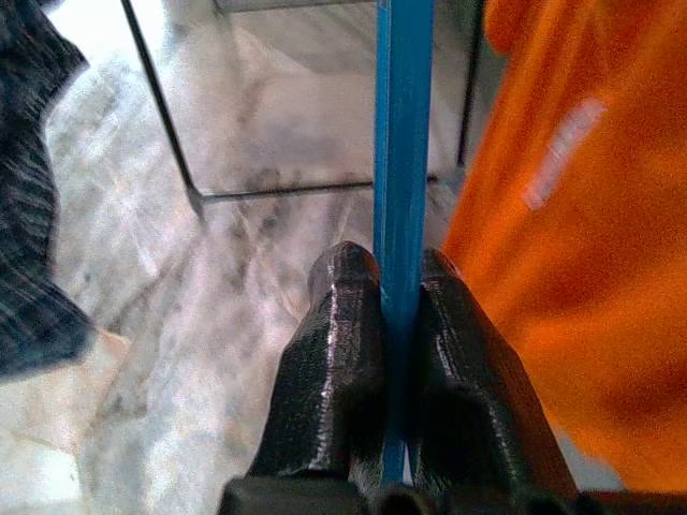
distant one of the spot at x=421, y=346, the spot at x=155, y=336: The spot at x=155, y=336
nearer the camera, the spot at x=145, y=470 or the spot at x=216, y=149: The spot at x=145, y=470
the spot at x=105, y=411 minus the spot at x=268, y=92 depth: -34.3 centimeters
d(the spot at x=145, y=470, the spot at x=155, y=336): 22.5 centimeters
